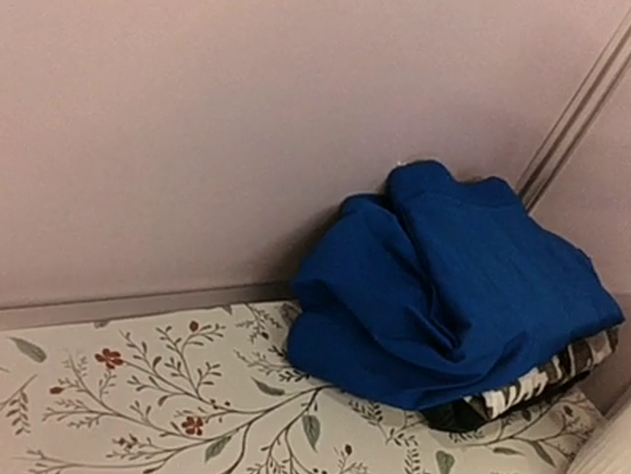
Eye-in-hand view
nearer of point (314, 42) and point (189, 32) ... Point (189, 32).
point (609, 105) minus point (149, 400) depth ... 26.7 cm.
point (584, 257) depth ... 55.2 cm.
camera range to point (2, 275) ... 33.6 cm.
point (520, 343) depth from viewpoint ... 40.4 cm.
